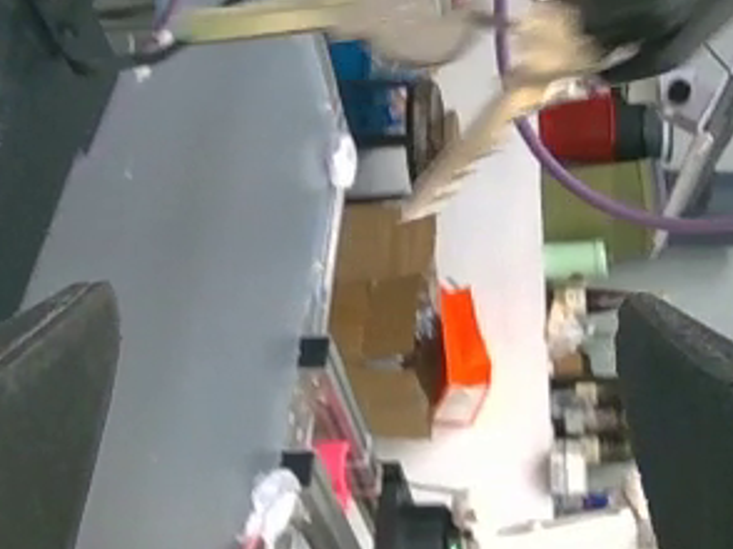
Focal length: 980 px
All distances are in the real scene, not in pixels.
- How far apart, point to point, are the spot at (123, 360) and the spot at (133, 333)? No need to be exact.
- 2 centimeters
- In this photo, does the spot at (123, 360) lie less than 20 centimeters from the point the shot was taken from?
(a) No
(b) Yes
- (a)
- I need to know which is nearer the camera, the spot at (295, 91) or the spot at (93, 410).
(a) the spot at (295, 91)
(b) the spot at (93, 410)
- (b)
- How far off is the spot at (93, 410) from the spot at (295, 91)?
(a) 74 centimeters
(b) 35 centimeters
- (a)
- 600 centimeters — is the spot at (519, 517) closer than that to the camera?
(a) Yes
(b) No
- (a)
- Could you check if the spot at (133, 333) is closer to the camera than 35 centimeters?
(a) Yes
(b) No
- (b)
- Estimate how far the spot at (474, 200) lies from the spot at (390, 126) in the physical scene.
(a) 10 centimeters
(b) 62 centimeters
(c) 19 centimeters
(d) 34 centimeters
- (d)
